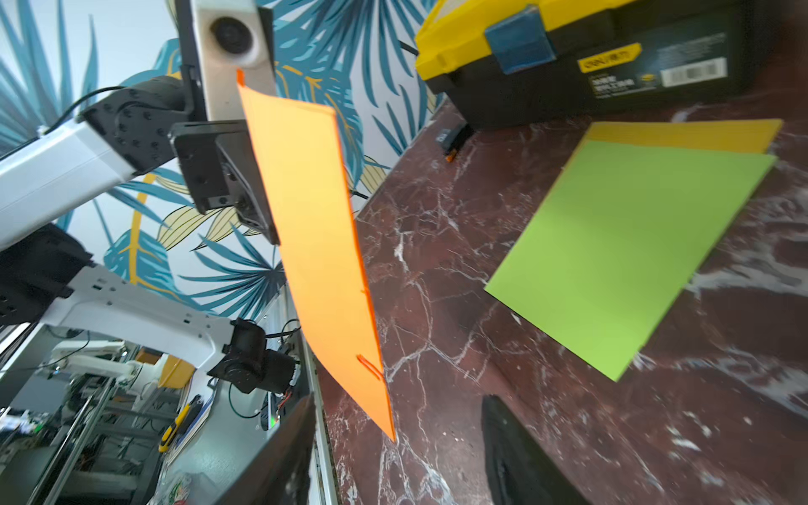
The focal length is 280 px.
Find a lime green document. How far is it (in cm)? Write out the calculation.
Position in the image: (625, 253)
Opposite edges: (549, 334), (681, 148)
Span in pixels = √((681 - 549)² + (334 - 148)²) = 228 px
True span ≈ 20.9 cm
Depth = focal length × true span / span in pixels = 280 × 20.9 / 228 = 25.7 cm
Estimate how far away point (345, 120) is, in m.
0.684
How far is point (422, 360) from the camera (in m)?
0.364
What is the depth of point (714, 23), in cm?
22.3
